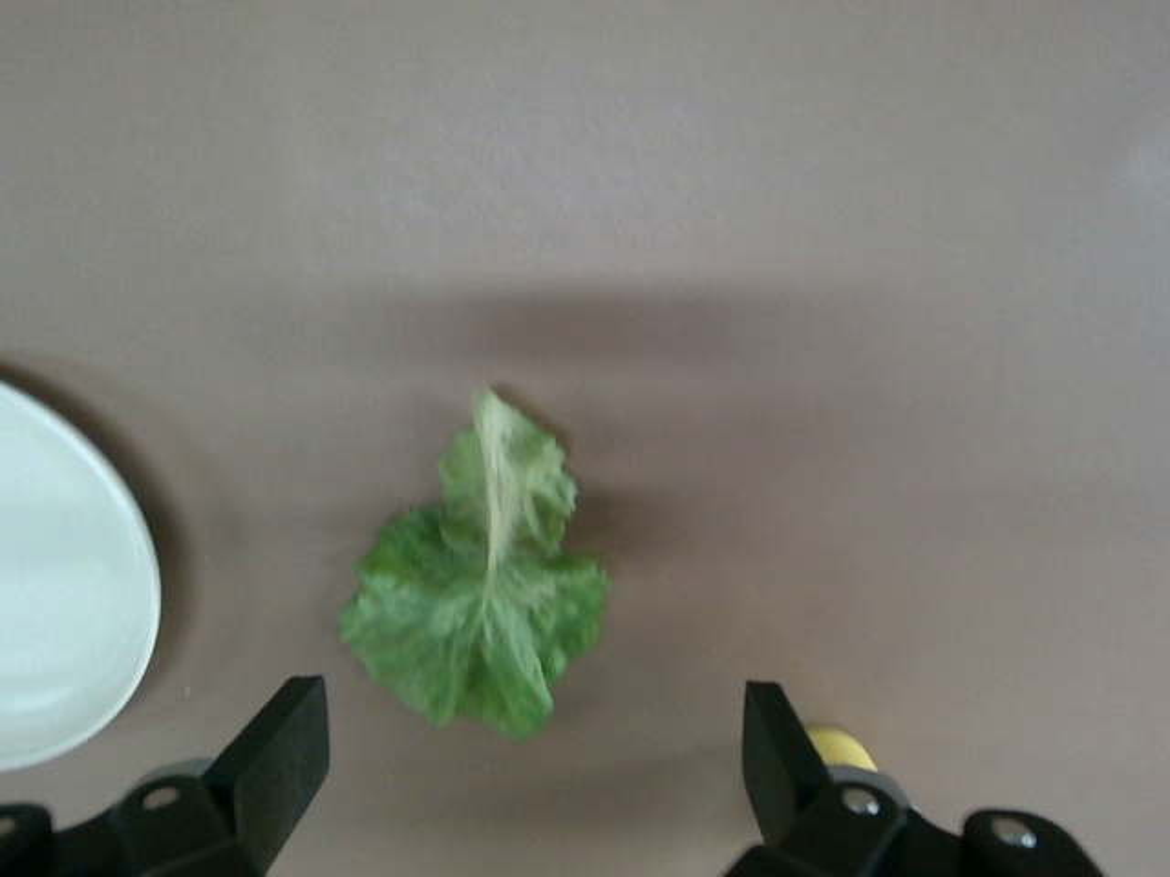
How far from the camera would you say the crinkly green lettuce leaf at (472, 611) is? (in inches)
12.8in
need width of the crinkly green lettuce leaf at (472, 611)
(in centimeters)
11.0cm
